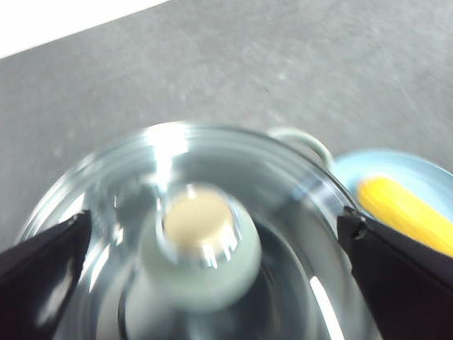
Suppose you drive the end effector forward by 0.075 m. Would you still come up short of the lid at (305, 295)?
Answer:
yep
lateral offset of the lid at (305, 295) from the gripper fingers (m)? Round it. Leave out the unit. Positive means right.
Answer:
+0.07
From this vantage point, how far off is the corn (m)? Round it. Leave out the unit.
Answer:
0.39
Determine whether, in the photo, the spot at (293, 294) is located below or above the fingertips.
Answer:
below
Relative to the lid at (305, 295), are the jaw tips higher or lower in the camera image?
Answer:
higher
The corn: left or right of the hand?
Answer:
right
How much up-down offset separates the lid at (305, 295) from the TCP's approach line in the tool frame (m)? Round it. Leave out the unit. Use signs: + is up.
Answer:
-0.15
